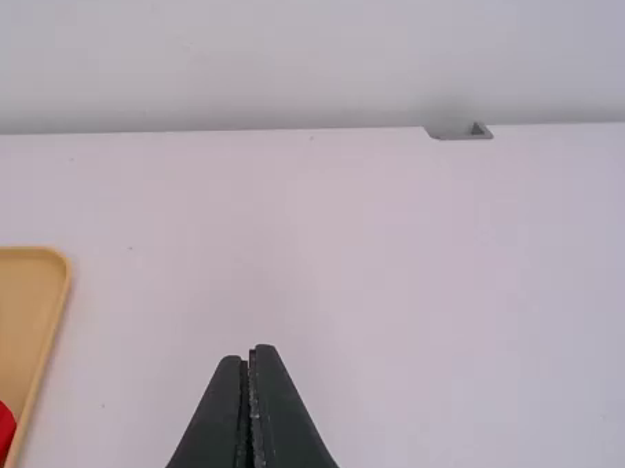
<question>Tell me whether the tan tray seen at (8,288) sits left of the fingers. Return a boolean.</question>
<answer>true</answer>
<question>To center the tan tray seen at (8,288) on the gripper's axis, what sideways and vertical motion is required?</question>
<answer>Move 16.1 cm left and 15.2 cm down.</answer>
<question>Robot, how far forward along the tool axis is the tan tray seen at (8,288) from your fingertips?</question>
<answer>Looks like 22.8 cm.</answer>
